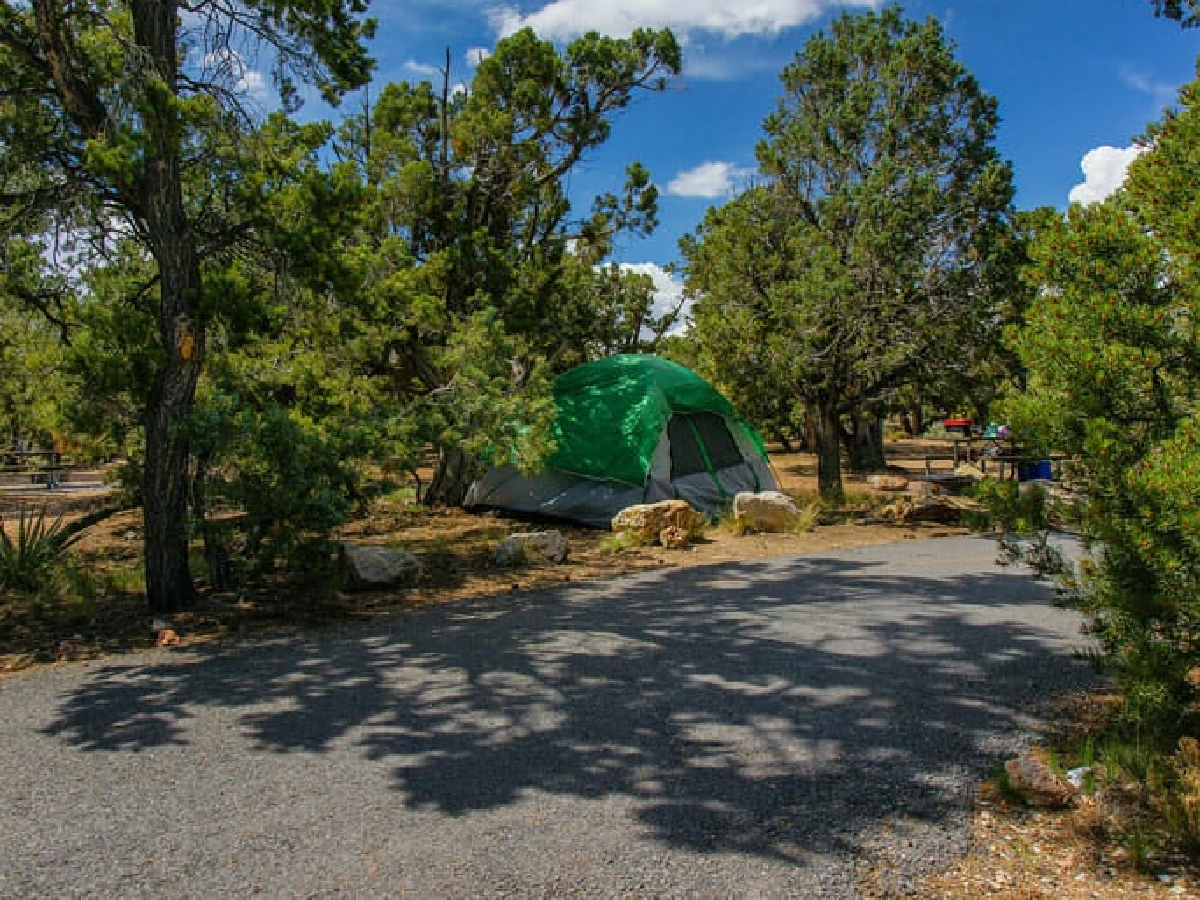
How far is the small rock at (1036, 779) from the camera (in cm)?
322.7
